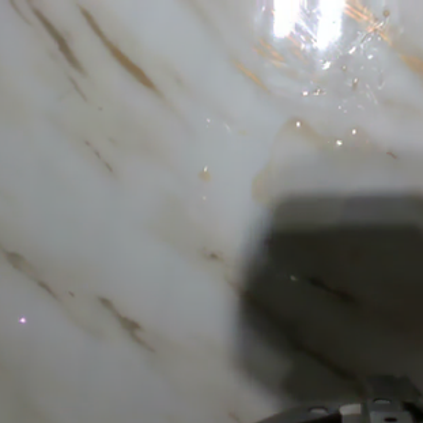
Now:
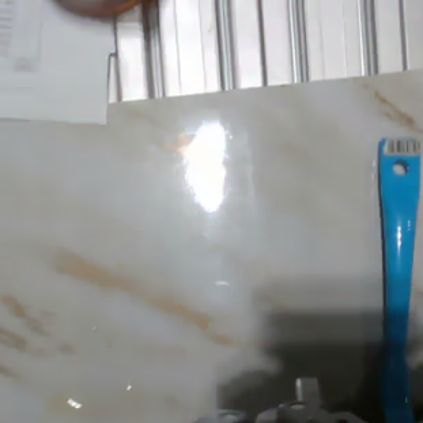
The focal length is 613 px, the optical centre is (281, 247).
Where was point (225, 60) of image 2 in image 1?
out of view
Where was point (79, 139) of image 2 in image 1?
out of view
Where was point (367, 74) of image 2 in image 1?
out of view
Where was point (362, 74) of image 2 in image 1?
out of view
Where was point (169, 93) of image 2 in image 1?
out of view
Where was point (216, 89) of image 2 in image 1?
out of view
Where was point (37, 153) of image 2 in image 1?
out of view
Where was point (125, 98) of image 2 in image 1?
out of view
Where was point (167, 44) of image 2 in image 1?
out of view
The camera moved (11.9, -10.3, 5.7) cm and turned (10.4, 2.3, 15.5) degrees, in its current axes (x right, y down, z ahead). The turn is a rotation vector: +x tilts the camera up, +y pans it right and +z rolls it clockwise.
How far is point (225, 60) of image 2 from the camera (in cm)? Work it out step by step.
Match in image 1: out of view, so can't triangulate
Depth by eye ≈ 34.6 cm
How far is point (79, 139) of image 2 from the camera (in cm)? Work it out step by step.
Match in image 1: out of view, so can't triangulate
Depth by eye ≈ 34.4 cm
